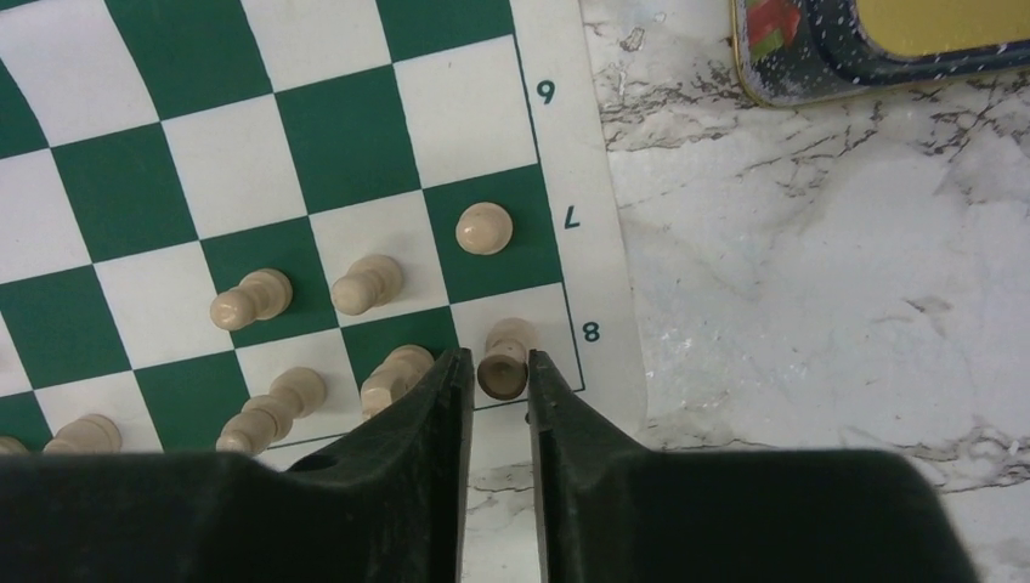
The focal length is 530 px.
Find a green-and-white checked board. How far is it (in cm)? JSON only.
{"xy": [241, 136], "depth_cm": 15.9}
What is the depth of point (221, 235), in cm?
16.6
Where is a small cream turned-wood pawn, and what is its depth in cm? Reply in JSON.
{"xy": [255, 300], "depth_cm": 15.1}
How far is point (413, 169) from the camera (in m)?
0.160
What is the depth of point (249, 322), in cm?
14.8
